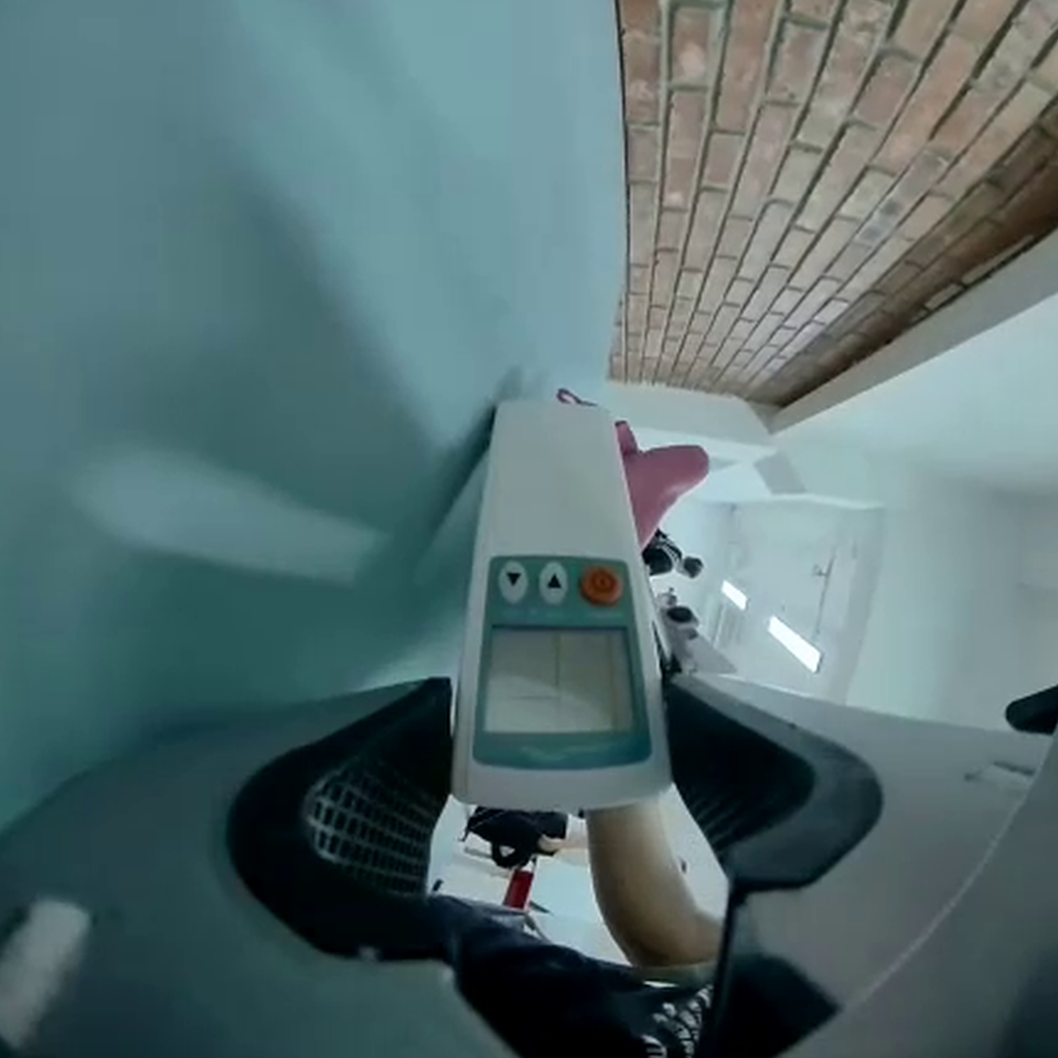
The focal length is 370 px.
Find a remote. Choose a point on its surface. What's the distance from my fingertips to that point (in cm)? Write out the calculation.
Where the fingertips would meet: pixel (587, 667), depth ≈ 11.0 cm
Remote: pixel (554, 616), depth ≈ 9.6 cm
Ahead = object depth - fingertip depth = 9.6 - 11.0 = -1.4 cm
Right of the fingertips ≈ -1.0 cm
Down from the fingertips ≈ -2.2 cm
Total distance = √(ahead² + right² + down²) = √((-1.4)² + (-1.0)² + (-2.2)²) = 2.8 cm
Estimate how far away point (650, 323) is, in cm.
98.7
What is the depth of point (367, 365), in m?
0.093
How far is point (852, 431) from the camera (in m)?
1.120
